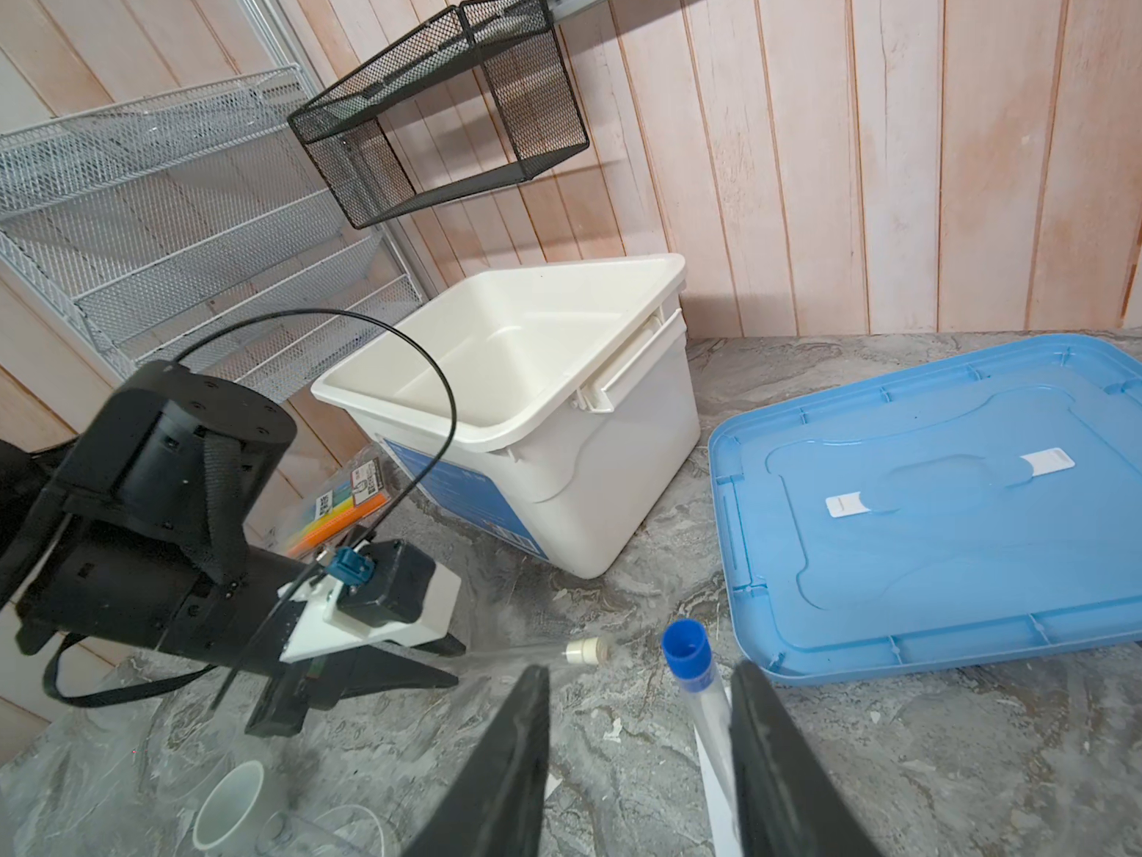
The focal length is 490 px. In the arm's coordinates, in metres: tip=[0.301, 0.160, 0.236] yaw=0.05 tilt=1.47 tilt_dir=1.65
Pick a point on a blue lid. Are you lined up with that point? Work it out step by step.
Blue lid: pixel (998, 503)
Where the gripper would land, going straight down: below the image
Error right in the image ≈ 0.193 m
Error up in the image ≈ 0.195 m
Image right, in the arm's axes = (cos(yaw), sin(yaw)) = (cos(0.05), sin(0.05)) = (0.999, 0.050)
Image up, in the arm's axes = (-sin(yaw), cos(yaw)) = (-0.050, 0.999)
Move = error right × image right + error up × image up = 0.193 × (0.999, 0.050) + 0.195 × (-0.050, 0.999) = (0.183, 0.204) m
Goal = tip + move = (0.301, 0.160) + (0.183, 0.204) = (0.484, 0.364) m
Distance to move = √(0.183² + 0.204²) = 0.274 m
Lined up (within 0.02 m)? 0.274 ≥ 0.02, so no
